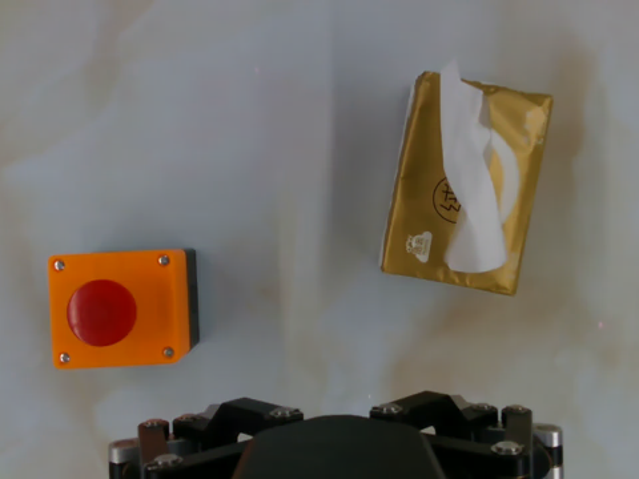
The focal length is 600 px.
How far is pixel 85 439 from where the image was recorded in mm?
448

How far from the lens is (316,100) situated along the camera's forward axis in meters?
0.439

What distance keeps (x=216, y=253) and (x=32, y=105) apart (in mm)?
169

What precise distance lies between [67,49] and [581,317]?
421 mm

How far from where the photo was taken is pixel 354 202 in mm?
439

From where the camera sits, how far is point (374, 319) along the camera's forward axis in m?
0.440

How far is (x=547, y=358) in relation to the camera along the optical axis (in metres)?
0.437

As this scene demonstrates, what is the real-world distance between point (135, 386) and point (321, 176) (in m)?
0.206

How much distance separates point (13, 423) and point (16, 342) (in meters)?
0.060

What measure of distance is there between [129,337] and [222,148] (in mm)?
150

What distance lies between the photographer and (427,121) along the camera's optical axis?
38.5cm

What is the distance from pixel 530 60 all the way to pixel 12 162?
1.254 feet

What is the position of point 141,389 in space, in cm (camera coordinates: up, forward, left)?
(-11.0, 44.6, 13.0)

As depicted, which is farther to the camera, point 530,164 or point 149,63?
point 149,63

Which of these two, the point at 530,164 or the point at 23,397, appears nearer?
the point at 530,164

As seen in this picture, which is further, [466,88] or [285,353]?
[285,353]

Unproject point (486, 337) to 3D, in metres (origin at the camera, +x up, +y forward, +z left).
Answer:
(-0.072, 0.439, -0.123)

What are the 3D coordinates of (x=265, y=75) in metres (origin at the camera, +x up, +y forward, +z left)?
(0.119, 0.440, 0.039)

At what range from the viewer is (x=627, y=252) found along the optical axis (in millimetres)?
435

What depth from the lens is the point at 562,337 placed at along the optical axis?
437mm

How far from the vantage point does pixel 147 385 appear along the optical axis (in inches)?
17.56
